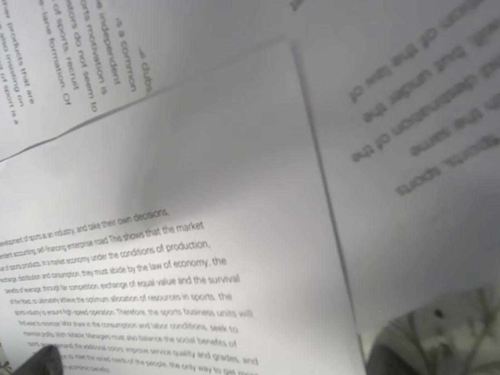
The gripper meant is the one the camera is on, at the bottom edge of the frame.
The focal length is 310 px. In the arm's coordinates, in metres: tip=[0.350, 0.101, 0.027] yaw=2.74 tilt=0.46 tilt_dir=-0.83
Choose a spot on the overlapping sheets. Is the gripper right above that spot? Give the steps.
Overlapping sheets: at (173, 254)
Going straight down, the gripper lands at: (236, 322)
Gap right in the picture ≈ -0.025 m
Gap up in the picture ≈ 0.021 m
Picture right, in the arm's axes = (cos(yaw), sin(yaw)) = (cos(2.74), sin(2.74)) = (-0.920, 0.391)
Picture up, in the arm's axes = (-sin(yaw), cos(yaw)) = (-0.391, -0.920)
Move = gap right × picture right + gap up × picture up = -0.025 × (-0.920, 0.391) + 0.021 × (-0.391, -0.920) = (0.015, -0.029) m
Target = tip + move = (0.350, 0.101) + (0.015, -0.029) = (0.365, 0.072) m
Distance to move = √(0.015² + (-0.029)²) = 0.033 m
Lined up (within 0.02 m)? 0.033 ≥ 0.02, so no
